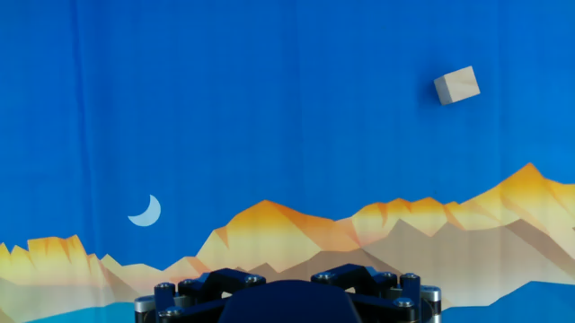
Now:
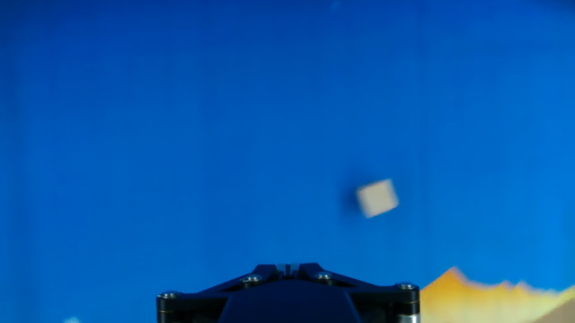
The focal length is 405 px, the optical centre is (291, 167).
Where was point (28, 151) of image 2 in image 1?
[107, 33]
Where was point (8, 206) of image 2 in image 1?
[85, 87]
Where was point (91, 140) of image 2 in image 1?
[169, 26]
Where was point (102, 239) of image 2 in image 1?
[176, 124]
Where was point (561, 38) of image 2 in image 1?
out of view
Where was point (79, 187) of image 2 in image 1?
[156, 71]
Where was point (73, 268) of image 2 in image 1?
[146, 151]
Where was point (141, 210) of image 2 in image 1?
[214, 98]
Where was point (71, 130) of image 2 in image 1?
[150, 15]
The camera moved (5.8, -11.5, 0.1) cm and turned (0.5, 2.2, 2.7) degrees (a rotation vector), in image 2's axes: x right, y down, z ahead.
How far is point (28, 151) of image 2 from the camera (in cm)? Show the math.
Match in image 1: (107, 33)
Lens distortion: small
With the camera's turn undone = (107, 33) rotated by (-0.5, -2.2, -2.7) degrees = (82, 44)
Parallax in y = 44 − 151 = -107 px
Pixels from centre = 44 − 167 = -123 px
Depth = (focal length × move down − pixels from centre × move ahead) / parallax = (405 × (-11.5) − (-123) × 0.1) / (-107) = (-4657.5 − (-12.3)) / (-107) = -4645.2 / (-107) = 43.4 cm
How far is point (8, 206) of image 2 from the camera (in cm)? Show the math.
Match in image 1: (85, 87)
Lens distortion: small
With the camera's turn undone = (85, 87) rotated by (-0.5, -2.2, -2.7) degrees = (62, 99)
Parallax in y = 99 − 206 = -107 px
Pixels from centre = 99 − 167 = -68 px
Depth = (focal length × move down − pixels from centre × move ahead) / parallax = (405 × (-11.5) − (-68) × 0.1) / (-107) = (-4657.5 − (-6.8)) / (-107) = -4650.7 / (-107) = 43.5 cm
